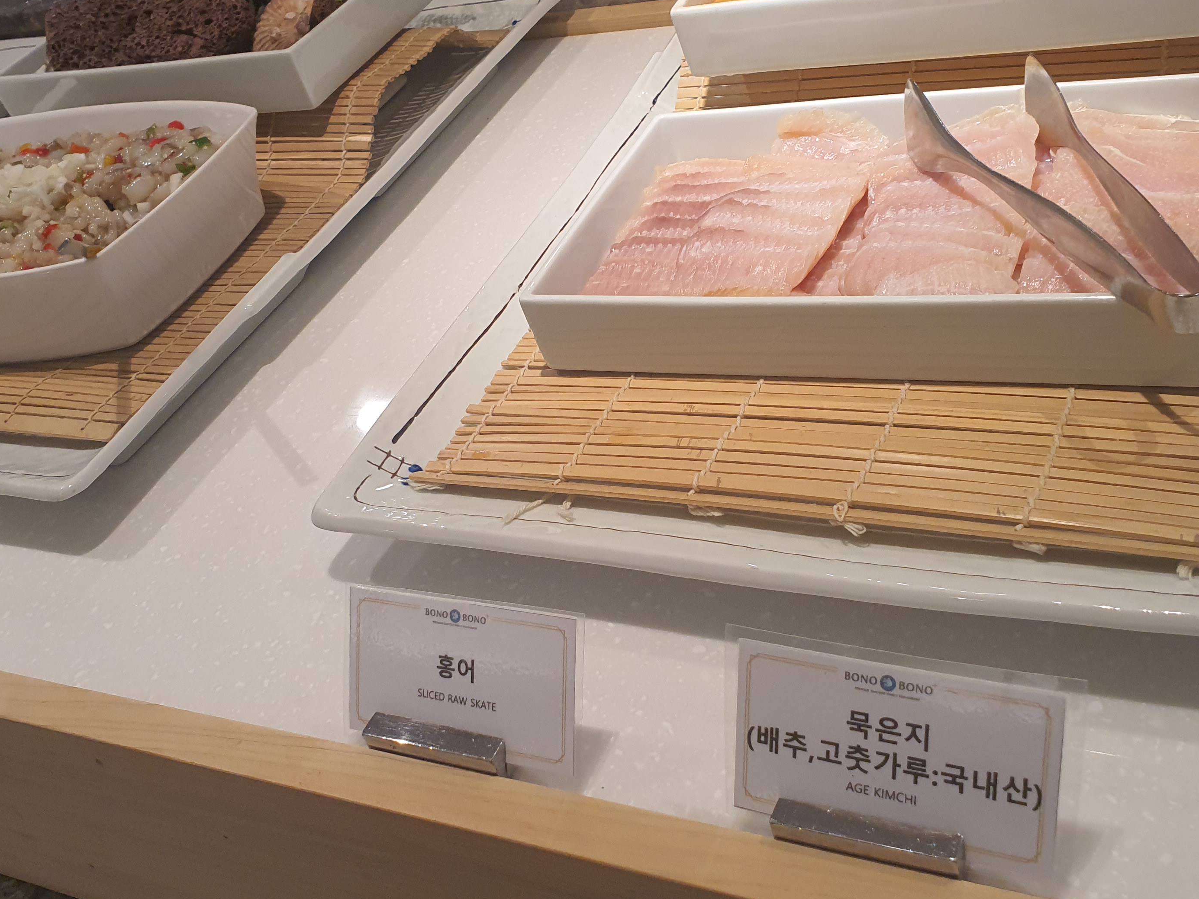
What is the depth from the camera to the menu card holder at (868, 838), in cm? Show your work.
Edge pixels: (771, 814), (965, 858)
Physical span parallel to the image plane ≈ 5.6 cm
Apparent span = √((965 - 771)² + (858 - 814)²) = 199 px
Focal length ≈ 1310 px
Depth = focal length × physical span / apparent span = 1310 × 5.6 / 199 = 36.9 cm
